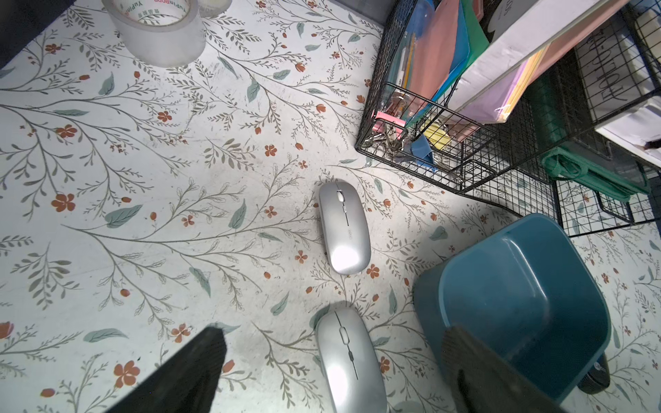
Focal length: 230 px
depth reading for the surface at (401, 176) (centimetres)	35.3
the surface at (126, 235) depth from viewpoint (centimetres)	23.1
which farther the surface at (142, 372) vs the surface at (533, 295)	surface at (533, 295)
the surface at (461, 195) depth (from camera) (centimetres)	37.5
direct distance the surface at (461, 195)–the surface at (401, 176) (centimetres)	10.9
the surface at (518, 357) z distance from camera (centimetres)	30.4
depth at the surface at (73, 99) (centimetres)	25.6
